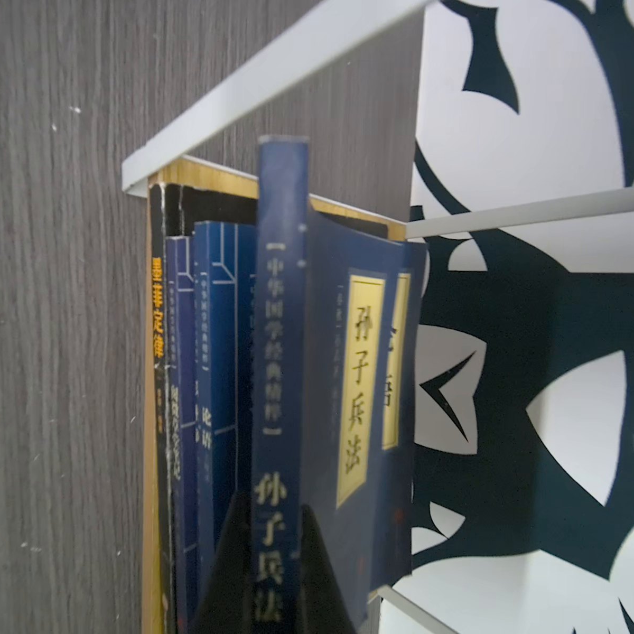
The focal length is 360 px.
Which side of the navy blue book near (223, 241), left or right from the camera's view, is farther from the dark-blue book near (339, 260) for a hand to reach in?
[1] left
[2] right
[1] left
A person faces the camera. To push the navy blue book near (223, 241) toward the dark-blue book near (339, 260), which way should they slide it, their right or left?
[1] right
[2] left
[2] left
